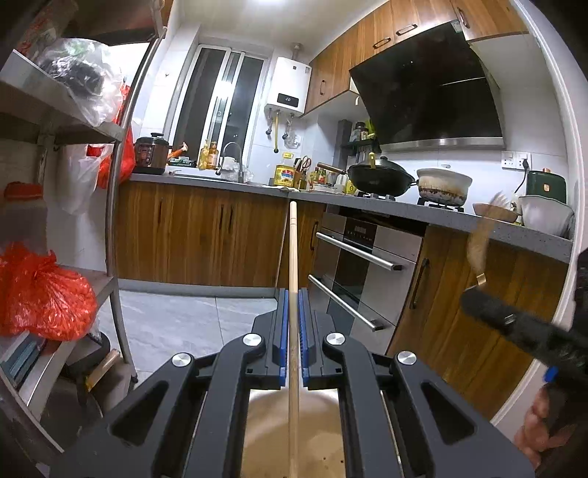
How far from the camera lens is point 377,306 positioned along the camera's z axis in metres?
0.699

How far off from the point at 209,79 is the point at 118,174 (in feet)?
5.910

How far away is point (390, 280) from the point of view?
660 millimetres

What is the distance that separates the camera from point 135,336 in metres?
0.866

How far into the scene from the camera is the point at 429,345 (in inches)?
19.08

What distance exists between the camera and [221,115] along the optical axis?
1.794 metres

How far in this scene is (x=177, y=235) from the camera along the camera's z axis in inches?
50.62

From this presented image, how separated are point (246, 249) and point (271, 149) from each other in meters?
0.974

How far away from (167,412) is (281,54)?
2481mm

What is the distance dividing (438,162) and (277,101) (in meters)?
1.366

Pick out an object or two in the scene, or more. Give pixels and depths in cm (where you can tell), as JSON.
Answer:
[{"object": "metal shelf rack", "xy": [113, 184], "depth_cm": 47.3}, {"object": "black wok", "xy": [381, 177], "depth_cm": 99.9}, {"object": "pale cup", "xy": [272, 434]}, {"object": "grey counter", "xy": [403, 209], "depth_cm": 60.1}, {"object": "clay pot", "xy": [443, 186], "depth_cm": 67.8}, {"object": "oven", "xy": [364, 273], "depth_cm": 78.4}]

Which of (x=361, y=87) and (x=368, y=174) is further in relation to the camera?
(x=361, y=87)

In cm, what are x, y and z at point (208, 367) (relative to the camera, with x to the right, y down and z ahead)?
(-3.1, 4.7, 7.0)

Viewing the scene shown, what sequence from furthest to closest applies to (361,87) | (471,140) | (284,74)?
(284,74)
(361,87)
(471,140)

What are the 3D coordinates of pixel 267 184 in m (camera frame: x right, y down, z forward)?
(-0.206, -0.497, 1.932)

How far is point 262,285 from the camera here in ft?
5.189

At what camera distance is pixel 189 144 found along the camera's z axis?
1755 millimetres

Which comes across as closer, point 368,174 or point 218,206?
point 368,174
